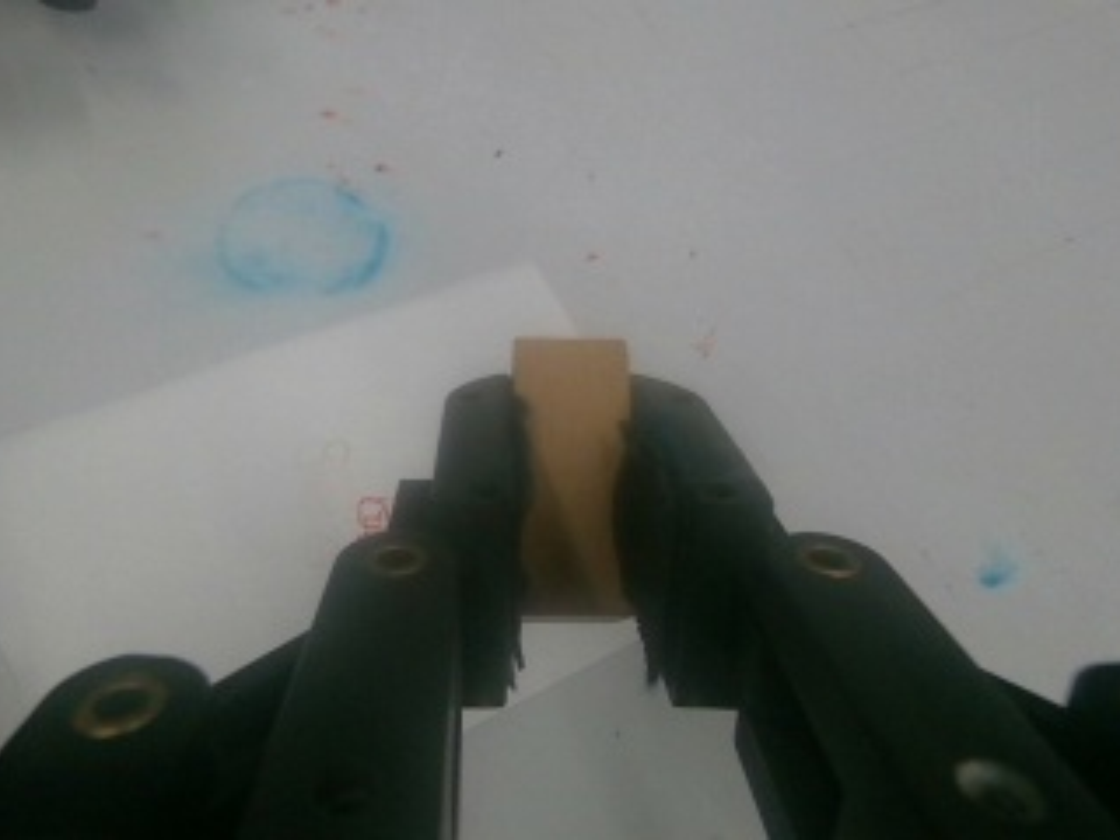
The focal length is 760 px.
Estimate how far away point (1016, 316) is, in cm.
23.8
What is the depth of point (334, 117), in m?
0.246
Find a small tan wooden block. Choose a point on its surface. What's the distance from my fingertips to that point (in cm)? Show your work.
Where the fingertips would meet: at (566, 464), depth ≈ 11.2 cm
Small tan wooden block: at (572, 376), depth ≈ 11.0 cm
Forward = object depth - fingertip depth = 11.0 - 11.2 = -0.2 cm
Right of the fingertips ≈ 0.1 cm
Down from the fingertips ≈ -1.3 cm
Distance = √(forward² + right² + down²) = √((-0.2)² + 0.1² + (-1.3)²) = 1.3 cm
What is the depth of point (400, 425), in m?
0.196
